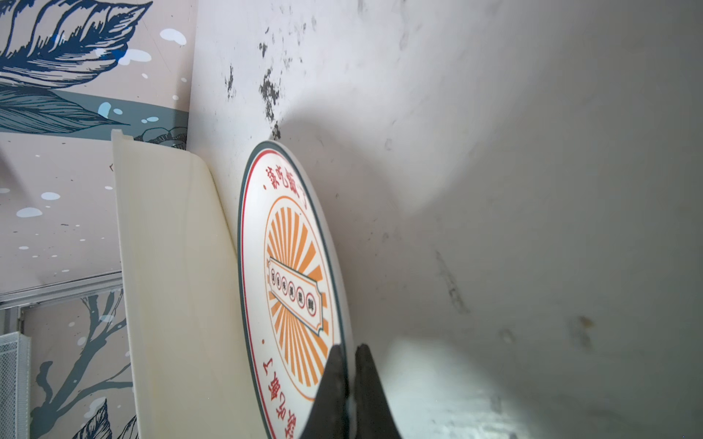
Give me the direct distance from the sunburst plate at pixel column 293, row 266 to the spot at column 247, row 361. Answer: 127 mm
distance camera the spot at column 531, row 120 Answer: 63 mm
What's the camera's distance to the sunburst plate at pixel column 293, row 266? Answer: 145 mm
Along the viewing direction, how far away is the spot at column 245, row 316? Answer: 218 mm
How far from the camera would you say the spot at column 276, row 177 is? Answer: 154 mm
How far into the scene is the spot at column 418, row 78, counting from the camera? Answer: 85 mm
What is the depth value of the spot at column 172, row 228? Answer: 233 mm
